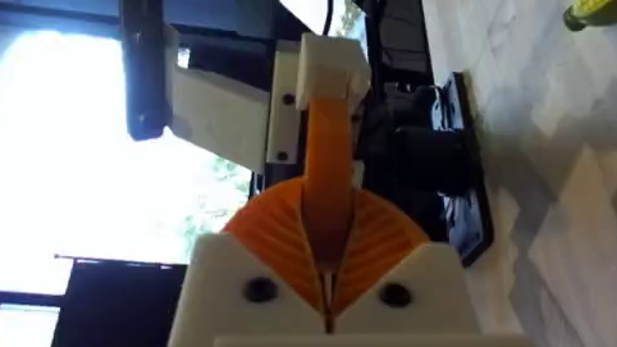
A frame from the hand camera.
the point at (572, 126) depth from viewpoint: 30.3 cm.
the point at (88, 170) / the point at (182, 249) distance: 68.4 cm.
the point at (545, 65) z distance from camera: 34.1 cm.
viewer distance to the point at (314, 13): 104.9 cm.
